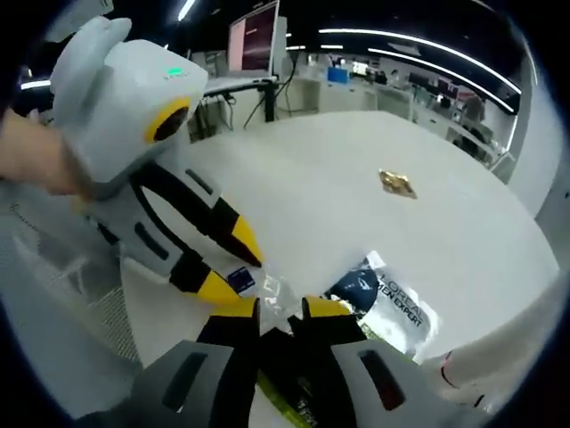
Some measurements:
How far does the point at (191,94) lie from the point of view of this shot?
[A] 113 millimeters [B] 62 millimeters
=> B
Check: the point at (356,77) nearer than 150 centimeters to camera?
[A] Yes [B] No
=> B
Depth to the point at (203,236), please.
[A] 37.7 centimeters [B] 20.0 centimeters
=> B
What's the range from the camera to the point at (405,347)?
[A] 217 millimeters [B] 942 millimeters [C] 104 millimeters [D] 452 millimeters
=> C
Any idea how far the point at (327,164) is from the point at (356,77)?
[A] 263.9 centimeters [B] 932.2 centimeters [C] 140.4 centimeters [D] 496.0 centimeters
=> D
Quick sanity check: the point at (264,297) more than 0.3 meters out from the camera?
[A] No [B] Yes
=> A
